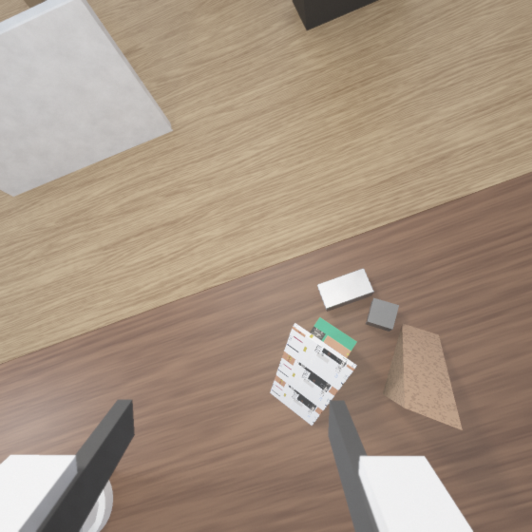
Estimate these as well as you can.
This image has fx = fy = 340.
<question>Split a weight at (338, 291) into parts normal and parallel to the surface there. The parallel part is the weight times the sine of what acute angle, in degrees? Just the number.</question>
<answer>0</answer>
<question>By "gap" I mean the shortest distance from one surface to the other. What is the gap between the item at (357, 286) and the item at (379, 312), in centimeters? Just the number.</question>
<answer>0.8</answer>
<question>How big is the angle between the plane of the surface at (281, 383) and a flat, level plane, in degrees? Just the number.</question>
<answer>60</answer>
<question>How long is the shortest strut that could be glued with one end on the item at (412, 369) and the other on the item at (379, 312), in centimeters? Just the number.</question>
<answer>1.3</answer>
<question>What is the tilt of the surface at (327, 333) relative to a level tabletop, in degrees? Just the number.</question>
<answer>0</answer>
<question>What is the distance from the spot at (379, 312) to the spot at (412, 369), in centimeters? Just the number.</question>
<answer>9.4</answer>
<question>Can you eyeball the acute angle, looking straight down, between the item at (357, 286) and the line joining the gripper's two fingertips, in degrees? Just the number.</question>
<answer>18</answer>
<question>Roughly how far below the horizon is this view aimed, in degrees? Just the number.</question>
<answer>70</answer>
